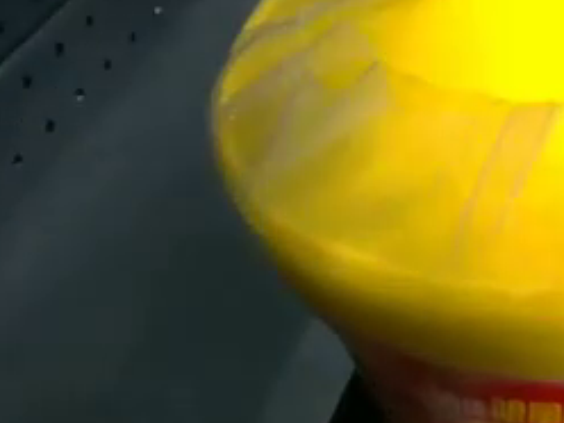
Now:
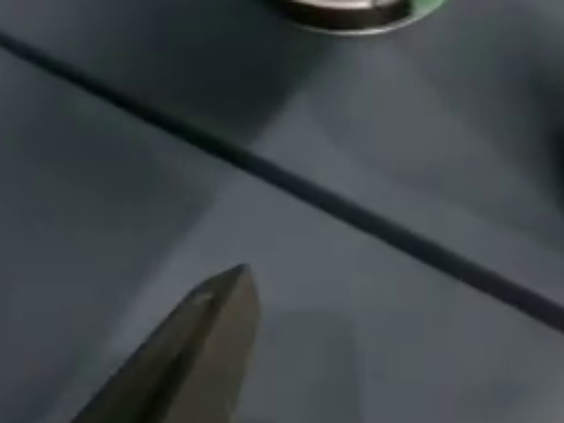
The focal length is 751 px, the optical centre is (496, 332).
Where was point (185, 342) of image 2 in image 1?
on the gripper
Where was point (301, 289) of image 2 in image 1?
out of view
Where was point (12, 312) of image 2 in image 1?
out of view
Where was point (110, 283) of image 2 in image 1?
out of view
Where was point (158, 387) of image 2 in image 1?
on the gripper
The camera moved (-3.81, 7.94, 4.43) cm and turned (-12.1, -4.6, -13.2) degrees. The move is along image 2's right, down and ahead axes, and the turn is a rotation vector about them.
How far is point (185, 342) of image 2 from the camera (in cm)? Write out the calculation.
Same point in image 1: it moves with the camera, so can't triangulate
Depth: about 10.4 cm
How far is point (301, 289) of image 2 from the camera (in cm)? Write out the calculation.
Same point in image 1: out of view, so can't triangulate
Depth: about 19.0 cm
